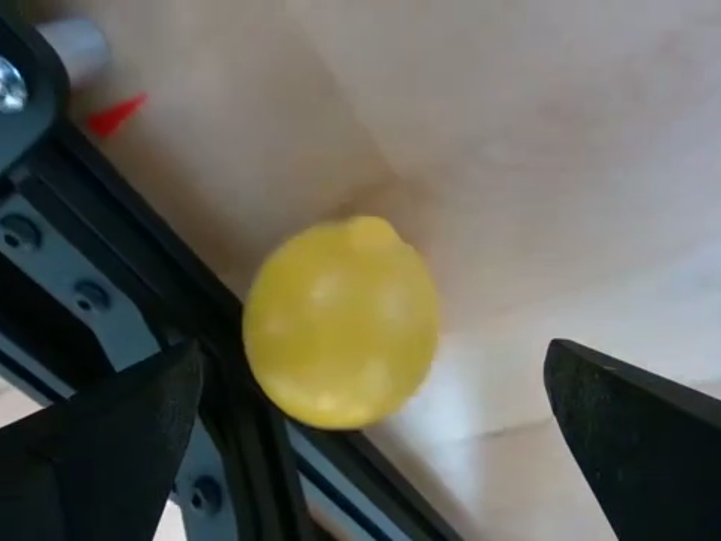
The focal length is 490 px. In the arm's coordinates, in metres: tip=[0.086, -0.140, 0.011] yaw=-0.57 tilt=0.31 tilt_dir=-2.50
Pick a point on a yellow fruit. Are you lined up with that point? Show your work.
Yellow fruit: at (343, 298)
Going straight down, the gripper lands at: (360, 359)
Offset right in the picture ≈ -0.004 m
Offset up in the picture ≈ 0.021 m
Picture right, in the arm's axes = (cos(yaw), sin(yaw)) = (cos(-0.57), sin(-0.57)) = (0.842, -0.540)
Picture up, in the arm's axes = (-sin(yaw), cos(yaw)) = (0.540, 0.842)
Move = offset right * picture right + offset up * picture up = -0.004 * (0.842, -0.540) + 0.021 * (0.540, 0.842) = (0.008, 0.020) m
Goal = tip + move = (0.086, -0.140) + (0.008, 0.020) = (0.094, -0.120) m
Length of the move = sqrt(0.008^2 + 0.020^2) = 0.022 m
Lined up (within 0.02 m)? 0.022 >= 0.02, so no
